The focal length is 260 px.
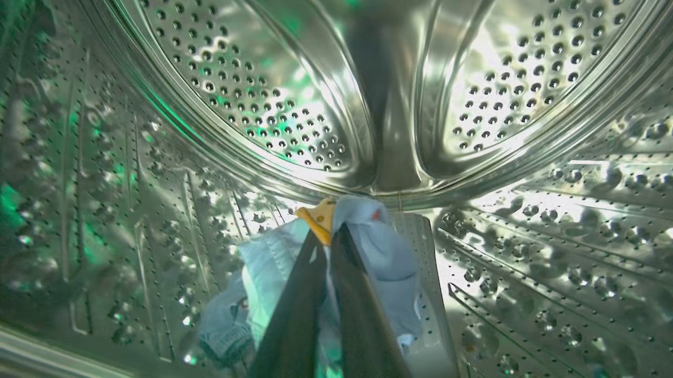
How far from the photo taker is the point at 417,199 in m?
0.286

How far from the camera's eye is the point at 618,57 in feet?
0.615

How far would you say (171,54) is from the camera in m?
0.230

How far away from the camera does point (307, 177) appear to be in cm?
29.7

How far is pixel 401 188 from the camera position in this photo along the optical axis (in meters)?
0.283

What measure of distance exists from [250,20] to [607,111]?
304 mm

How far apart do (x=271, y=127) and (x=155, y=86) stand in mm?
114

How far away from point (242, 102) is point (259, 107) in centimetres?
1.7

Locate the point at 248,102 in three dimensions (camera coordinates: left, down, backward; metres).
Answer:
(0.088, -0.080, -0.257)

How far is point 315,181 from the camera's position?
297 millimetres

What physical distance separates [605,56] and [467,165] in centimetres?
13.7

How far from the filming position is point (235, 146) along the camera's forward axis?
0.282 m

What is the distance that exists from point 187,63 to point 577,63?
13.34 inches

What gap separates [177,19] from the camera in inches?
8.28

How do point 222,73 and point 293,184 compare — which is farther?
point 293,184

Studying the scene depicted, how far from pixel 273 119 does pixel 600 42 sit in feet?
0.943

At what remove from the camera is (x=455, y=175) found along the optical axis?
26.9cm

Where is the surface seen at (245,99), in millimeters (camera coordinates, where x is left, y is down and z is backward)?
(91, -83, -255)

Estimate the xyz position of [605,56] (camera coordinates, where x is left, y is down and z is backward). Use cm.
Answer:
(-21.5, -10.1, -19.1)
